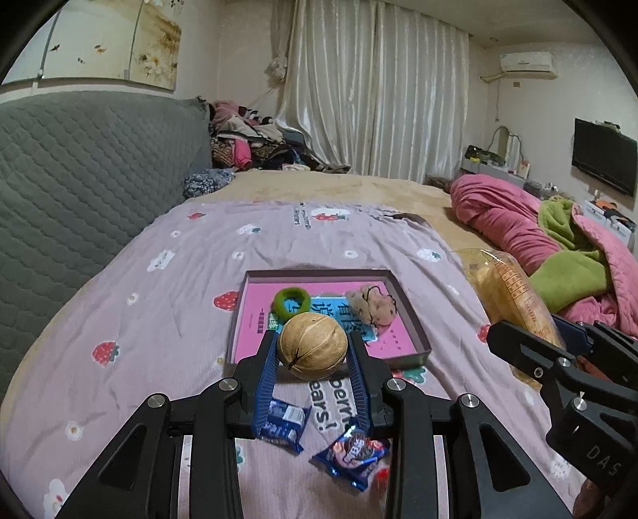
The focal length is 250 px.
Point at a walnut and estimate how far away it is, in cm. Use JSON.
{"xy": [312, 345], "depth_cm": 10.2}
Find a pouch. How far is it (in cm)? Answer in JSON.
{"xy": [373, 307], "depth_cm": 39.6}
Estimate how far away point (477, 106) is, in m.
2.113
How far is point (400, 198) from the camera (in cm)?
114.6
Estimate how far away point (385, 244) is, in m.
0.651
